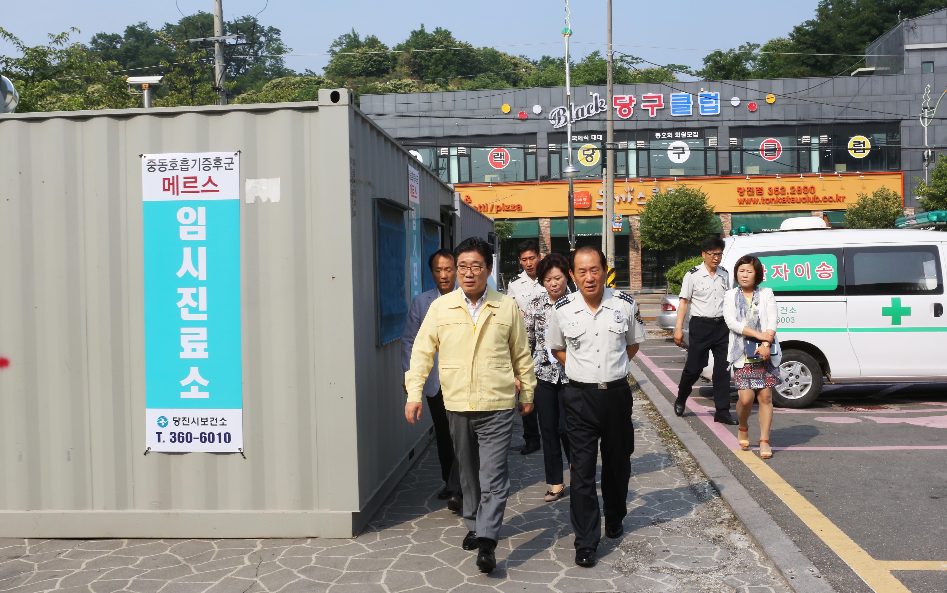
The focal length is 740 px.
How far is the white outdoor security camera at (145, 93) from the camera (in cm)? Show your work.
Edge pixels: (126, 82), (162, 82)
Real span ≈ 30.9 cm
Apparent span = 162 - 126 = 36 px
Depth = focal length * real span / apparent span = 740 * 30.9 / 36 = 635.2 cm
